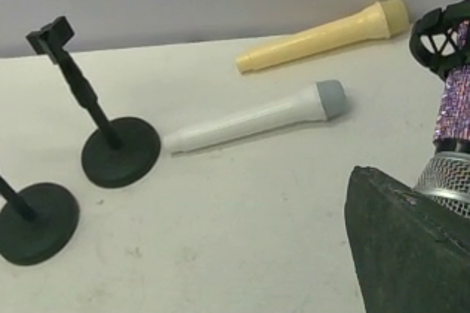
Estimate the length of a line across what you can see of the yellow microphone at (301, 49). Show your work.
Real size ≈ 22.7 cm
Edge pixels: (242, 72), (405, 11)
Size in the image = √((405 − 242)² + (72 − 11)²) = 174 px
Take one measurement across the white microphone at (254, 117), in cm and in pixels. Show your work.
Real size ≈ 23.6 cm
Edge pixels: (163, 141), (344, 95)
Size in the image = √((344 − 163)² + (141 − 95)²) = 187 px
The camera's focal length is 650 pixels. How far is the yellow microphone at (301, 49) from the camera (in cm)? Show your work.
Depth = focal length × real size ÷ size in the image = 650 × 22.7 ÷ 174 = 84.8 cm
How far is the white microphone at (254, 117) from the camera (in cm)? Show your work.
Depth = focal length × real size ÷ size in the image = 650 × 23.6 ÷ 187 = 82.0 cm
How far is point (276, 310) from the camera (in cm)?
66.3
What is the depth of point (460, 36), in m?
0.375
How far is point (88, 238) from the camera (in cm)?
79.7
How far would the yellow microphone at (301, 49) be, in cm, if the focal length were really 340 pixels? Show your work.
Depth = focal length × real size ÷ size in the image = 340 × 22.7 ÷ 174 = 44.4 cm
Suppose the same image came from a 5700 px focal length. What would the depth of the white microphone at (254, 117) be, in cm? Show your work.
Depth = focal length × real size ÷ size in the image = 5700 × 23.6 ÷ 187 = 719.4 cm
